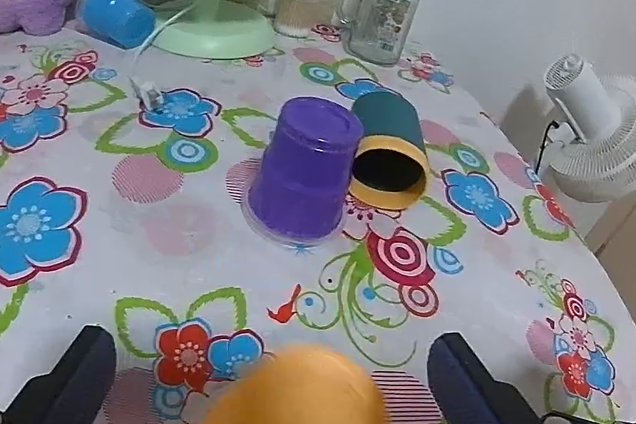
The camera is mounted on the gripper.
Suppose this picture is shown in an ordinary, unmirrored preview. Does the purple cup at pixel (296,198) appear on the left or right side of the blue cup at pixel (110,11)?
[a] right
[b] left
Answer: a
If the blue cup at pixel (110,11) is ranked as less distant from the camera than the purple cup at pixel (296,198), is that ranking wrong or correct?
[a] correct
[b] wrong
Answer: b
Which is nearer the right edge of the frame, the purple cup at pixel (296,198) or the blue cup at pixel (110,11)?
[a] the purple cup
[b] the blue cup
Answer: a
